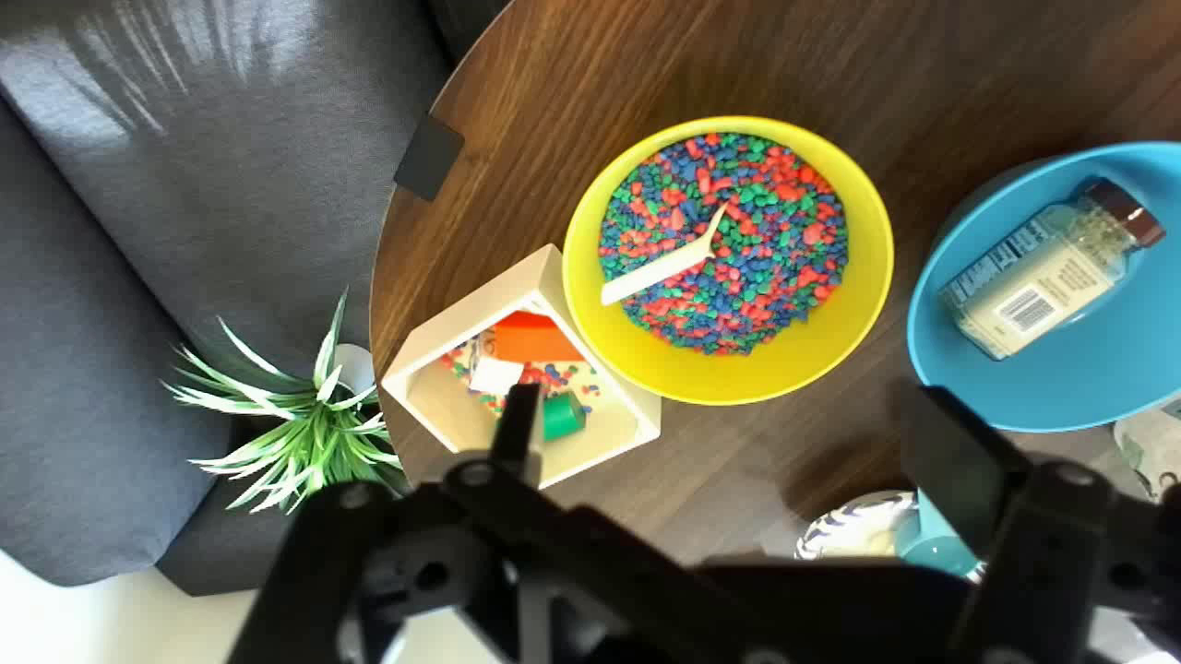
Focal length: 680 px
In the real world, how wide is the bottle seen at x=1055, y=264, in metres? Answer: roughly 0.056 metres
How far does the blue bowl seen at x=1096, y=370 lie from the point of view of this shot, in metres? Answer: That's 0.410 metres.
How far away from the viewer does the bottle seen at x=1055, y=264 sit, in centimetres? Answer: 36.4 centimetres, roughly.
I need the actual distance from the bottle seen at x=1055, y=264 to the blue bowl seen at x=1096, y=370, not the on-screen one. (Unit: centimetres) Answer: I'd say 9.4 centimetres.
